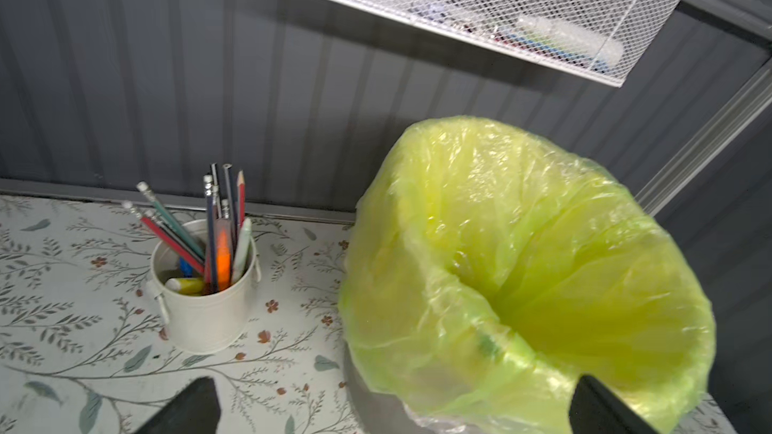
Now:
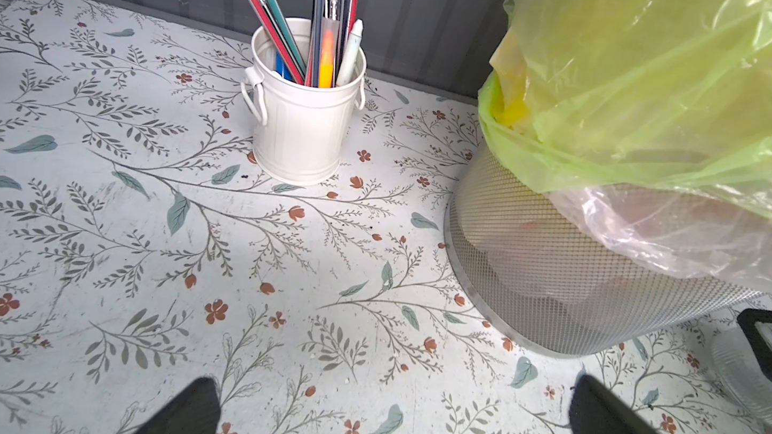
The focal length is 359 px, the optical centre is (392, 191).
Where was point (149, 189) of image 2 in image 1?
[62, 393]
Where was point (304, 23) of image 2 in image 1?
[201, 222]
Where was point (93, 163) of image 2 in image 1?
[6, 378]
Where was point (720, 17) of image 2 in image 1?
[422, 325]
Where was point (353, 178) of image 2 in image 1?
[261, 333]
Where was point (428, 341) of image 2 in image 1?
out of view
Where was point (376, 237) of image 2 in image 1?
[280, 392]
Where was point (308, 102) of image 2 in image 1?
[203, 304]
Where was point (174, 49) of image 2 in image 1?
[90, 231]
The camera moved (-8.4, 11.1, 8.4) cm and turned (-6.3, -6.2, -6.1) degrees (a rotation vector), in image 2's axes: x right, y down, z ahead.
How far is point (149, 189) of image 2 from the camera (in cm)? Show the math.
In image 1: (62, 393)
Lens distortion: small, but non-square pixels can throw off triangulation
Depth by eye: about 31.0 cm
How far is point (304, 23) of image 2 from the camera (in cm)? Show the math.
In image 1: (201, 222)
Lens distortion: small, but non-square pixels can throw off triangulation
Depth by eye: about 32.6 cm
